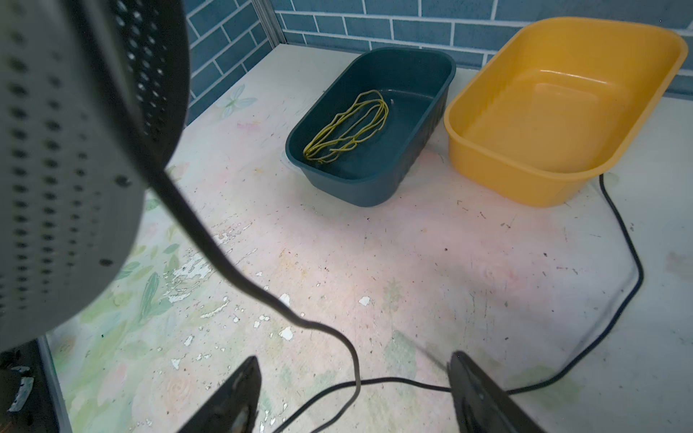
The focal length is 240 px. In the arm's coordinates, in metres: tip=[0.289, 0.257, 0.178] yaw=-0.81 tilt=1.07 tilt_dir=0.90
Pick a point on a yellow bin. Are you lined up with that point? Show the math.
Yellow bin: at (549, 113)
Going straight down, the gripper lands at: (393, 384)
Error right in the picture ~ 0.239 m
Error up in the picture ~ 0.287 m
Picture right, in the arm's axes = (cos(yaw), sin(yaw)) = (cos(-0.81), sin(-0.81)) = (0.689, -0.724)
Picture up, in the arm's axes = (-sin(yaw), cos(yaw)) = (0.724, 0.689)
Move = error right * picture right + error up * picture up = 0.239 * (0.689, -0.724) + 0.287 * (0.724, 0.689) = (0.372, 0.025) m
New position = tip + move = (0.289, 0.257) + (0.372, 0.025) = (0.661, 0.282) m
Distance to move = sqrt(0.372**2 + 0.025**2) = 0.373 m
Lined up (within 0.02 m)? 0.373 >= 0.02, so no
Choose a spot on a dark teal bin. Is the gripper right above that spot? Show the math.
Dark teal bin: at (412, 74)
Going straight down, the gripper lands at: (393, 384)
Error right in the picture ~ 0.075 m
Error up in the picture ~ 0.391 m
Picture right, in the arm's axes = (cos(yaw), sin(yaw)) = (cos(-0.81), sin(-0.81)) = (0.689, -0.724)
Picture up, in the arm's axes = (-sin(yaw), cos(yaw)) = (0.724, 0.689)
Move = error right * picture right + error up * picture up = 0.075 * (0.689, -0.724) + 0.391 * (0.724, 0.689) = (0.335, 0.215) m
New position = tip + move = (0.289, 0.257) + (0.335, 0.215) = (0.624, 0.472) m
Distance to move = sqrt(0.335**2 + 0.215**2) = 0.398 m
Lined up (within 0.02 m)? 0.398 >= 0.02, so no
